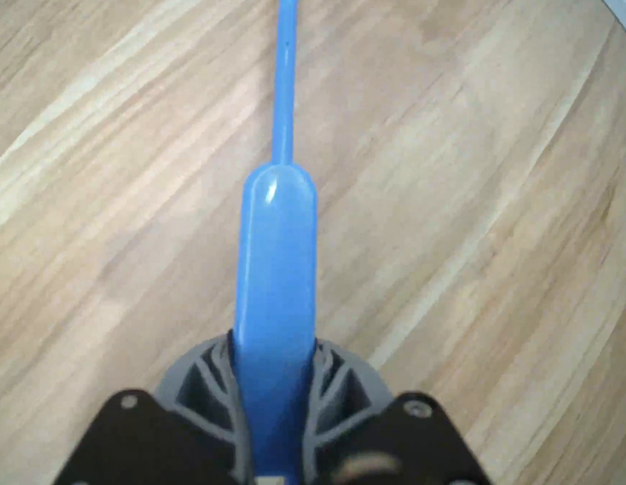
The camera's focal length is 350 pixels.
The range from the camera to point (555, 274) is 0.167 m.
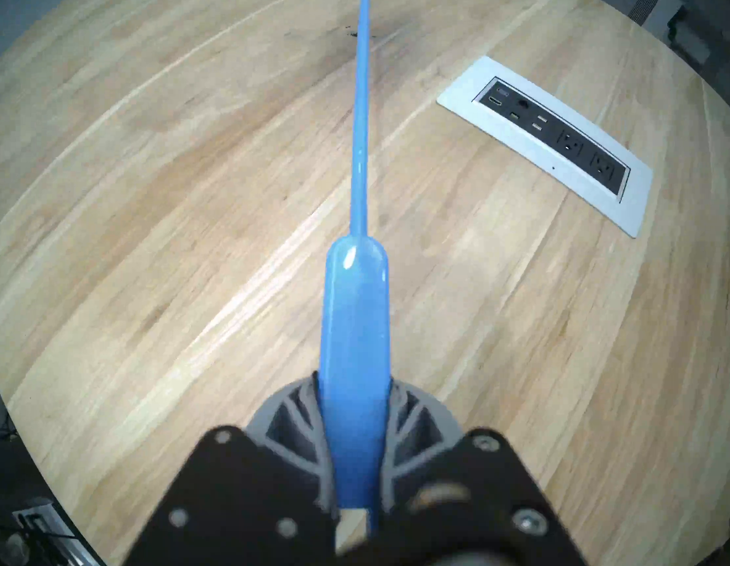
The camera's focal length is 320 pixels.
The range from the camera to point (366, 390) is 0.106 m.
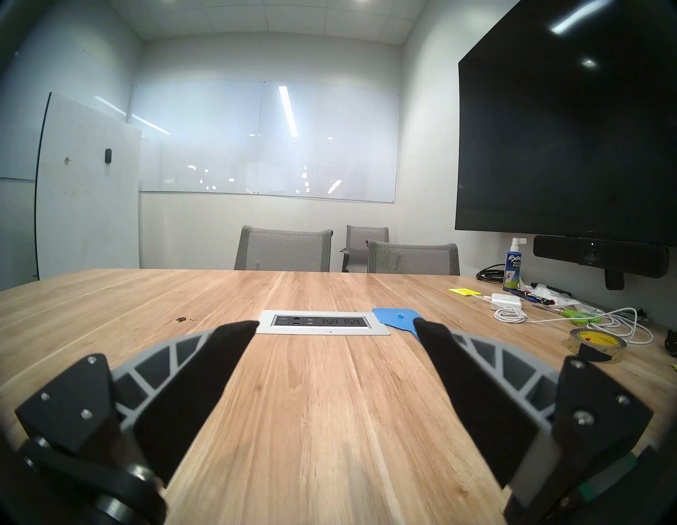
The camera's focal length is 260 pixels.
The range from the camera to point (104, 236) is 1.956 m.
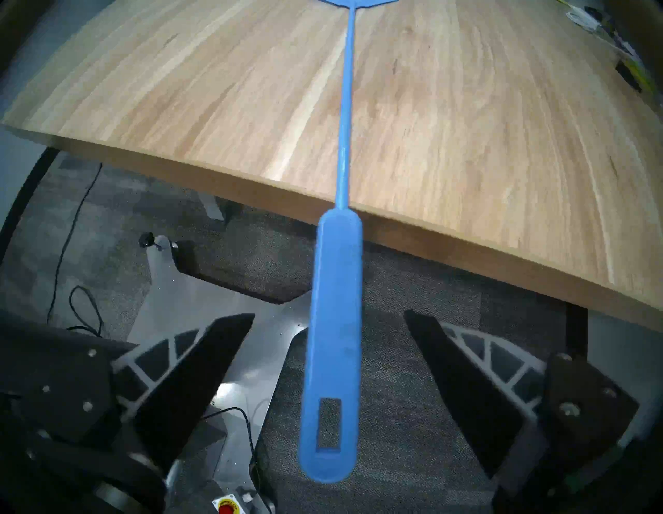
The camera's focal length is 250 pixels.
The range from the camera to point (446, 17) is 0.219 m.
